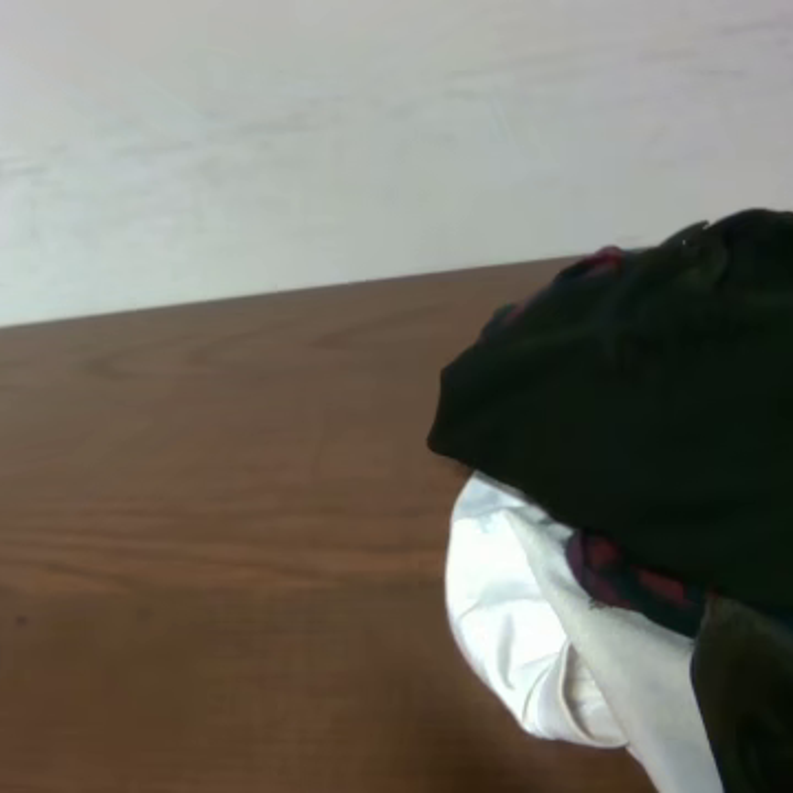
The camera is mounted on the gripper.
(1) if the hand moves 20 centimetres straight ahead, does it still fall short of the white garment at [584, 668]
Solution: No.
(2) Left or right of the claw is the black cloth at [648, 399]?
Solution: Right.
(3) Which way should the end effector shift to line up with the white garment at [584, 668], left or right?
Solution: Right.
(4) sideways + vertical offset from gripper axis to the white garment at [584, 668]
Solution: 8 centimetres right and 12 centimetres down.
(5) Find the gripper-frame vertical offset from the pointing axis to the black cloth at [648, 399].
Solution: 4 centimetres down.
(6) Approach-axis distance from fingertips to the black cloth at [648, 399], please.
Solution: ~17 centimetres.
